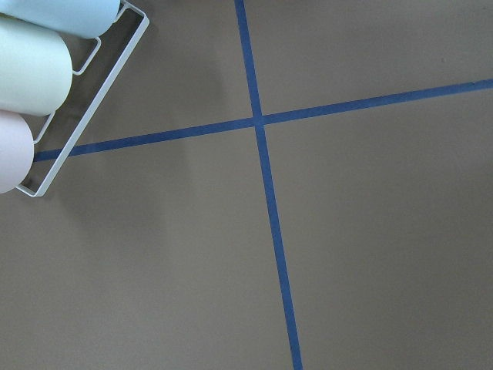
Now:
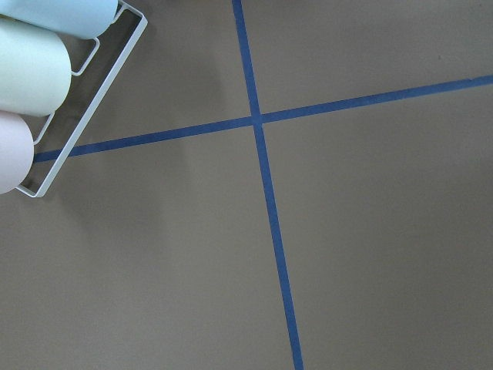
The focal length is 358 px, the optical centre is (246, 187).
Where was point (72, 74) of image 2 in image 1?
[73, 73]
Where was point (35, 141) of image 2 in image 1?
[35, 140]
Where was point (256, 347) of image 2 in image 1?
[255, 349]
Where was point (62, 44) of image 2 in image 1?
[63, 43]
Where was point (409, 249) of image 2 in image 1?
[410, 252]
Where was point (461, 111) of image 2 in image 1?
[463, 114]
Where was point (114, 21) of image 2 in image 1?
[116, 21]
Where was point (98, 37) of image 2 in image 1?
[100, 36]
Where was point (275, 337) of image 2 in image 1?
[275, 339]
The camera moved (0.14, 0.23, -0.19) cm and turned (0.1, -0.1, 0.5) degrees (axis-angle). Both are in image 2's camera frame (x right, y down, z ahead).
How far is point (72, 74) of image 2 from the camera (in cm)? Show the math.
Match in image 1: (73, 73)
Lens distortion: small
Without the rotation = (73, 73) rotated by (-0.1, 0.1, -0.5) degrees = (73, 75)
Shift in x = 73 − 72 = 1 px, too small to triangulate
Depth ≈ 38.5 cm
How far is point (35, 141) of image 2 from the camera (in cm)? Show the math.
Match in image 1: (35, 140)
Lens distortion: small
Without the rotation = (35, 140) rotated by (-0.1, 0.1, -0.5) degrees = (35, 143)
Shift in y = 143 − 141 = 2 px, too small to triangulate
Depth ≈ 38.9 cm
